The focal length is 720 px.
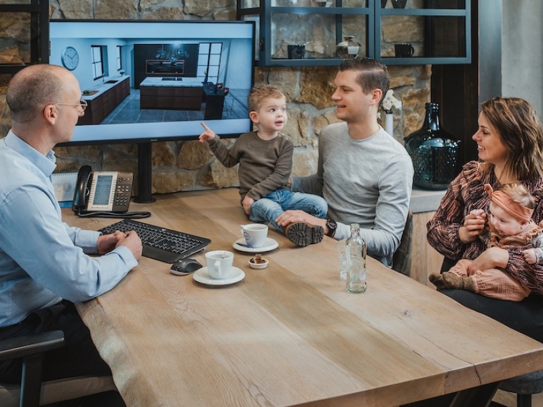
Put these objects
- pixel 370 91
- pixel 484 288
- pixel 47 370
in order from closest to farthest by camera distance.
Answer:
pixel 47 370 < pixel 484 288 < pixel 370 91

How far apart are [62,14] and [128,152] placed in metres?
0.69

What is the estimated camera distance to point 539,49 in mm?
4060

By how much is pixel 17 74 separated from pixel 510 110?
155 cm

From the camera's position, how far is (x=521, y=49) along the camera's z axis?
13.2ft

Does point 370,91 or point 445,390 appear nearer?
point 445,390

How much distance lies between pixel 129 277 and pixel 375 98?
1263 mm

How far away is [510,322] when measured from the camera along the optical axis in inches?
88.2

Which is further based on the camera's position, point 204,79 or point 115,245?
point 204,79

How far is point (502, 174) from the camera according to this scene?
2.41 metres

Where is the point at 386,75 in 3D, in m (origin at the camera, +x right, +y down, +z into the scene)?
(0.45, -0.50, 2.84)

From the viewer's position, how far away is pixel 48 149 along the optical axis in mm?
2131

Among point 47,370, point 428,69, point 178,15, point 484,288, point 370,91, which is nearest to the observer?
point 47,370

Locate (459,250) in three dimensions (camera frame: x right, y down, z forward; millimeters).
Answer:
(648, 163, 2510)

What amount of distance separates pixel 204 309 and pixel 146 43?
1.65 m

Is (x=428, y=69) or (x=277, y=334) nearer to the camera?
(x=277, y=334)

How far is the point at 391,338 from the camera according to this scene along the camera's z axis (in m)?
1.61

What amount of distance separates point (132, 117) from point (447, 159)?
1.58 metres

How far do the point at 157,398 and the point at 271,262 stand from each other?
0.90 metres

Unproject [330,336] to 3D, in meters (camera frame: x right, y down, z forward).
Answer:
(0.13, 0.30, 1.62)

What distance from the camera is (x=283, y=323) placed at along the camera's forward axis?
1701 millimetres

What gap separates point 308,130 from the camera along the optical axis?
3689 mm

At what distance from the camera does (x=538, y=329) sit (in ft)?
7.28
